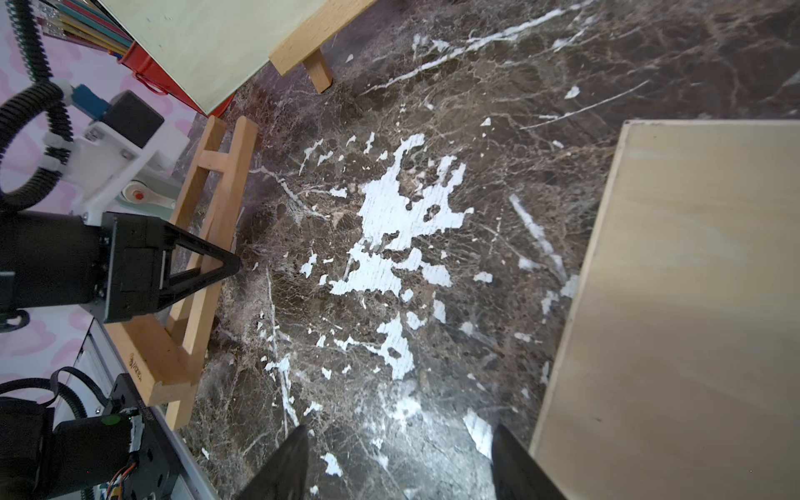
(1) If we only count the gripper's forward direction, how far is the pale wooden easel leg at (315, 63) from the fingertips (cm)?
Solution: 28 centimeters
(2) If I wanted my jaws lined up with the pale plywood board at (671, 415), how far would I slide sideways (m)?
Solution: 0.11 meters right
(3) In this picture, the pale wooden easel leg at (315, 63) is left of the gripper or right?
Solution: left
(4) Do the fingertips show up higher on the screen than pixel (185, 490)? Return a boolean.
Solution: true
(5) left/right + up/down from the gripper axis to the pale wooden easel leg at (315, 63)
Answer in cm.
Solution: 9 centimeters left and 12 centimeters up
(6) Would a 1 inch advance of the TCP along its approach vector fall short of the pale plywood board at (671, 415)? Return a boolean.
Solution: false
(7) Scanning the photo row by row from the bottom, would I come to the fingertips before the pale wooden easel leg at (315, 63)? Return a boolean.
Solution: true
